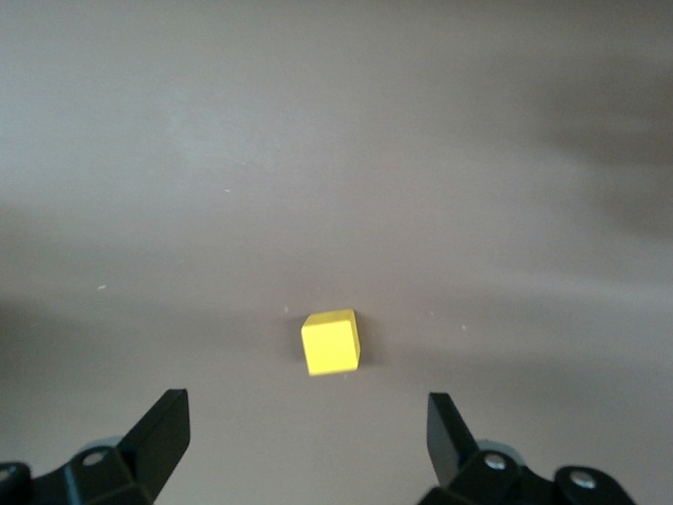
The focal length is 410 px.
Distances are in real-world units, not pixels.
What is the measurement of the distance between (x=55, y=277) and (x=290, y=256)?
285mm

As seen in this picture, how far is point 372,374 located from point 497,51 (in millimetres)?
351

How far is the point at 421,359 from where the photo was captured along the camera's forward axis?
43.5 cm

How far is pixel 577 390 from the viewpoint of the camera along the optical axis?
0.419 meters

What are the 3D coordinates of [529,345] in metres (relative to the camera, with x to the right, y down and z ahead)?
(0.197, 0.095, 0.419)

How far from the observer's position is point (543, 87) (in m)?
0.389

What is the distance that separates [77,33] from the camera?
437 millimetres

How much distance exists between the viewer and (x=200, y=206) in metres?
0.443

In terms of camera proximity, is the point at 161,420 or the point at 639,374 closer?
the point at 161,420

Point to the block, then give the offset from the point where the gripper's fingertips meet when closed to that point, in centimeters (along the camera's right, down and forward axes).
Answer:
(331, 343), offset (0.4, 2.8, 23.6)

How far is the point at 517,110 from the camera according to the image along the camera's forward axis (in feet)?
1.294

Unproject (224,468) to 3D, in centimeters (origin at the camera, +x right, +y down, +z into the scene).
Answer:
(-13.6, 25.4, 47.7)

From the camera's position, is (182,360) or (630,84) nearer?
(630,84)

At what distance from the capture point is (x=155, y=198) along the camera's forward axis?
1.470 feet

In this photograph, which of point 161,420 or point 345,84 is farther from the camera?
point 345,84

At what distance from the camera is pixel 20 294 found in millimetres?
482

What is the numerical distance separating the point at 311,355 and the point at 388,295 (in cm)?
10.1

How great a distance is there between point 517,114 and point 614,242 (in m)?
0.159
